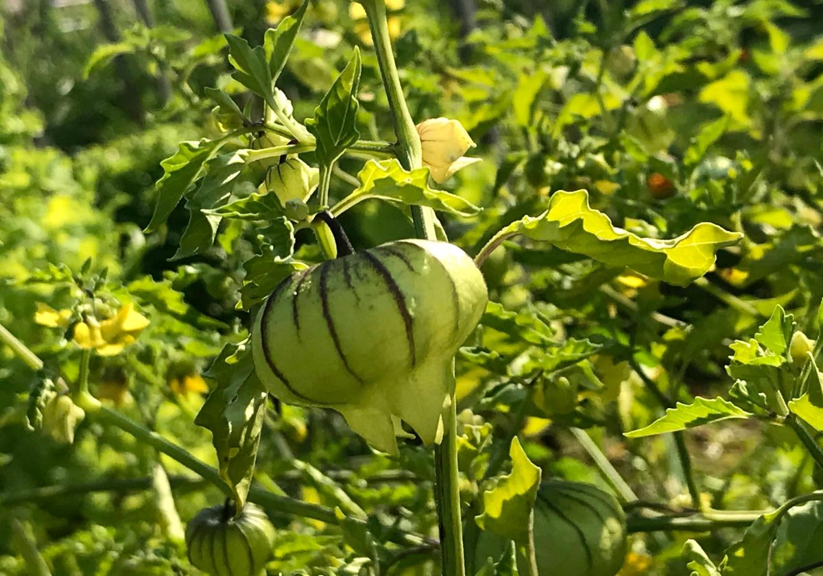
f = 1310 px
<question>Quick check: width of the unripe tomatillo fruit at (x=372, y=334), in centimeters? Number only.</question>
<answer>4.5</answer>
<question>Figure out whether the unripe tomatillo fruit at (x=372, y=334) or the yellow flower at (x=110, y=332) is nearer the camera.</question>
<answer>unripe tomatillo fruit</answer>
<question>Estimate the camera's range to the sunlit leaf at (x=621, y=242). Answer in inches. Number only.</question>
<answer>10.0</answer>
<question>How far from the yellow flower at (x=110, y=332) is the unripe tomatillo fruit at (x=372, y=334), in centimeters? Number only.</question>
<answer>16.0</answer>
